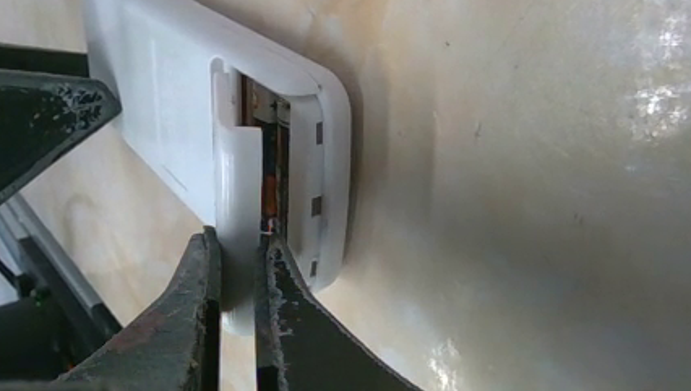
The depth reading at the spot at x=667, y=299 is 10.1 cm.
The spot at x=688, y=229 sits 9.6 cm from the camera.
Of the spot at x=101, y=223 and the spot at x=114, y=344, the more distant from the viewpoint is the spot at x=101, y=223.
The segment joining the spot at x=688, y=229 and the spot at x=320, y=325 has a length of 4.9 cm.
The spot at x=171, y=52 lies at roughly 17.8 cm from the camera.
